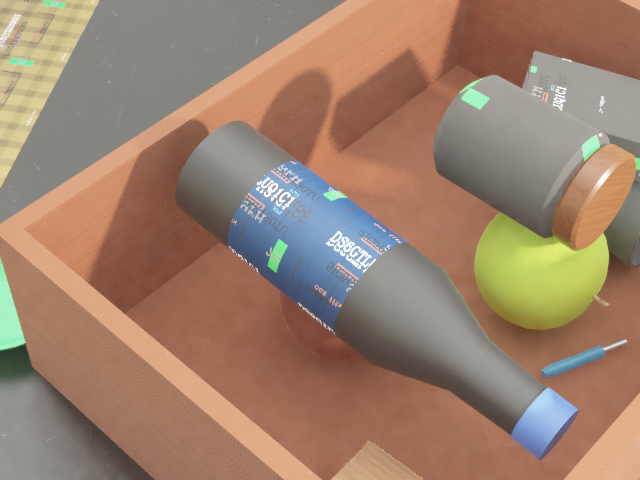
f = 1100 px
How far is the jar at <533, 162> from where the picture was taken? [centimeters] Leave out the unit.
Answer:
56.7
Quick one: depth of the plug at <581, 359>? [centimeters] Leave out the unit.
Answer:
64.2
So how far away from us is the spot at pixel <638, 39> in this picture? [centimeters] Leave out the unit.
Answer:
69.8
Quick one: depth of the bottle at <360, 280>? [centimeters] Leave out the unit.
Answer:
53.0
